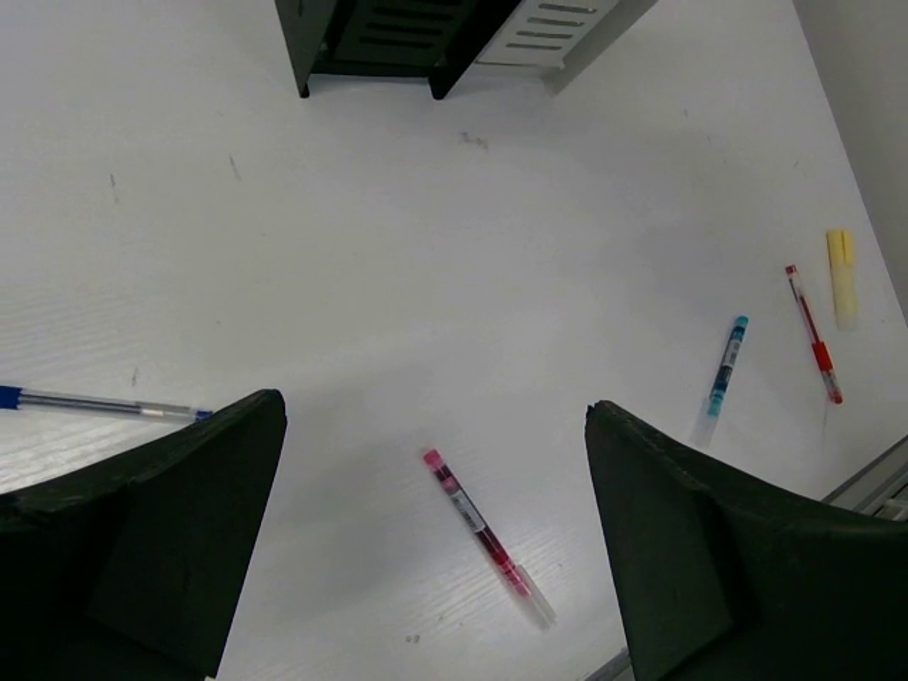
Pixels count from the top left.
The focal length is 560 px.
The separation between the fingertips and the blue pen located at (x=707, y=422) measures 39.8 centimetres.
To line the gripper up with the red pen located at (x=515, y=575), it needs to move 4.5 centimetres to the right.
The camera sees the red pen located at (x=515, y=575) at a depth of 35.6 centimetres.
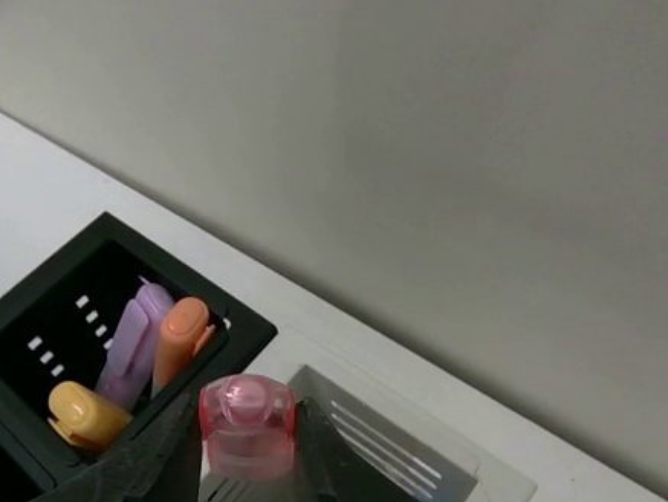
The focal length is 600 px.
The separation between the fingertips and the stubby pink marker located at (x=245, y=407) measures 1.0 centimetres.
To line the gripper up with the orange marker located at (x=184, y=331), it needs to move 2.8 centimetres to the left.
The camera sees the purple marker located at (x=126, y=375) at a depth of 27.0 centimetres.
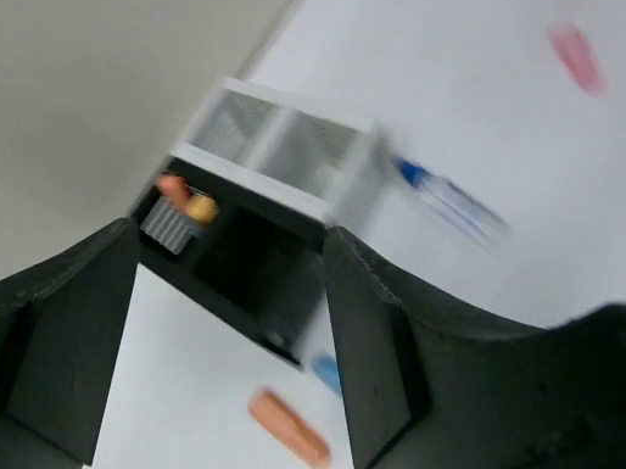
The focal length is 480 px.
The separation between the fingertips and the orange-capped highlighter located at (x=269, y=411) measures 35.6 centimetres.
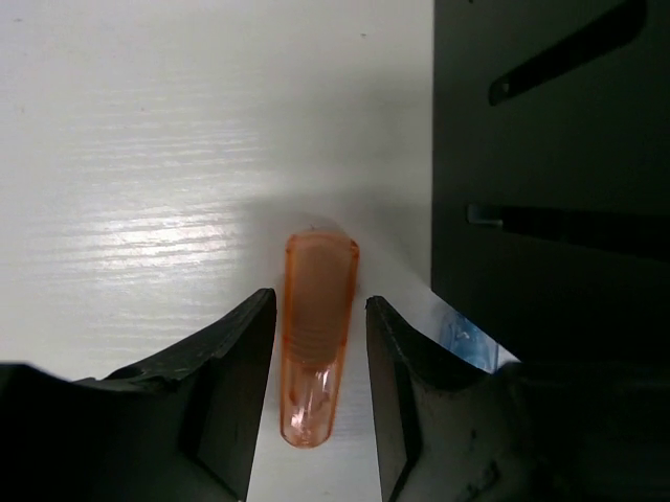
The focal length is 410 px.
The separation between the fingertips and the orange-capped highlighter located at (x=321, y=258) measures 1.5 centimetres.
